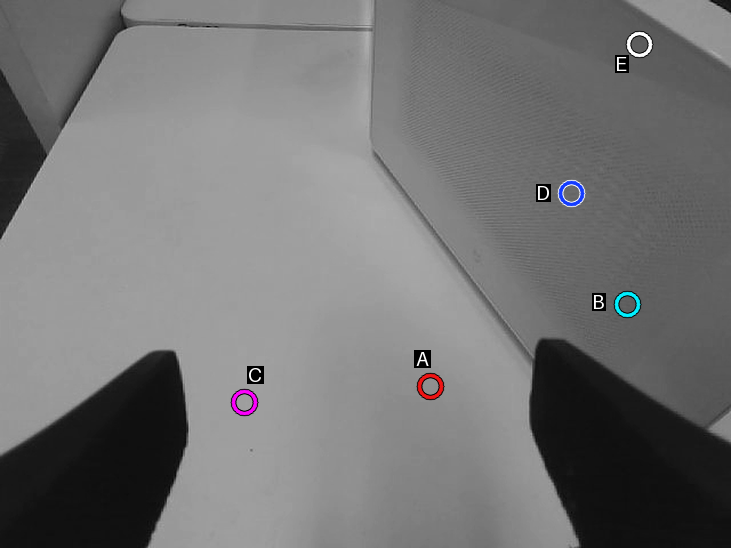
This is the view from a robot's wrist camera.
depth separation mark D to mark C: 7.8cm
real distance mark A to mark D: 13.3cm
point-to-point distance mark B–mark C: 19.1cm
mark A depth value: 36.1cm
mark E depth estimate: 21.5cm
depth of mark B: 26.7cm
